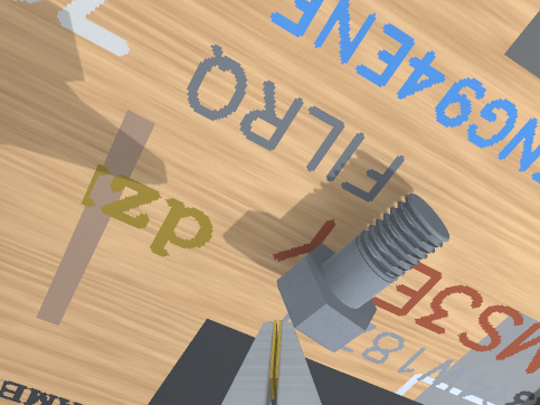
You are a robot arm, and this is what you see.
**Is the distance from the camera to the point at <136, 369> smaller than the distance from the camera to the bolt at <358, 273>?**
no

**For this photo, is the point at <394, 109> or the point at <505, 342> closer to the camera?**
the point at <394, 109>

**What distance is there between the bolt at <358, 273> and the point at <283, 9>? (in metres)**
roughly 0.084 m

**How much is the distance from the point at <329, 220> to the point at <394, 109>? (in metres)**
roughly 0.047 m

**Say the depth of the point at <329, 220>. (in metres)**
roughly 0.172 m

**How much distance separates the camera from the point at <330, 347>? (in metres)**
roughly 0.162 m

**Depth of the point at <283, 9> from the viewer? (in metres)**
roughly 0.134 m

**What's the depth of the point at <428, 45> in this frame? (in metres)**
roughly 0.137 m

